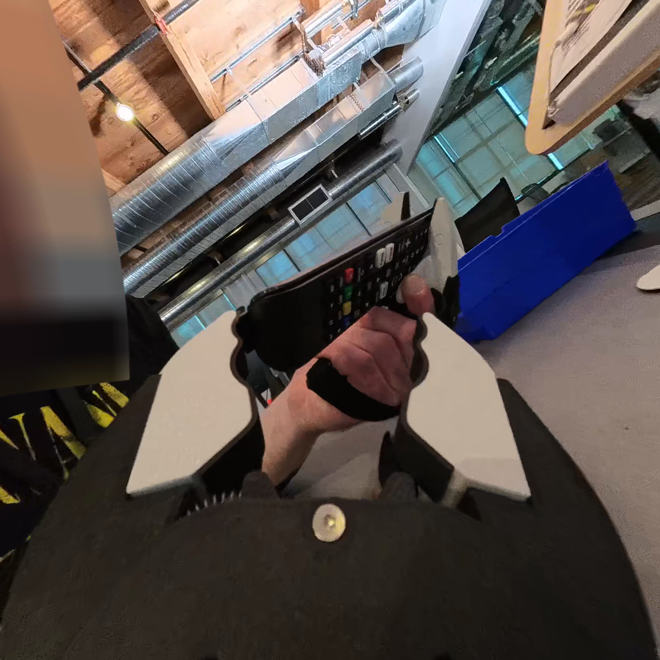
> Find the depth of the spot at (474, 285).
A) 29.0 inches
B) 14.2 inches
B
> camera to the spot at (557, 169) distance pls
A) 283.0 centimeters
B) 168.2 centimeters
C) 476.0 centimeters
C
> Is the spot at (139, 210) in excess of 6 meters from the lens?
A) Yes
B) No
B
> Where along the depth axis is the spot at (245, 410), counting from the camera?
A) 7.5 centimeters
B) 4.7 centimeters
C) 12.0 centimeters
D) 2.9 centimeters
A
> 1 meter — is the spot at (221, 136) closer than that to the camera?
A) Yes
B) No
B
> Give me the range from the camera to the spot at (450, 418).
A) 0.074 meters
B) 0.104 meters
A
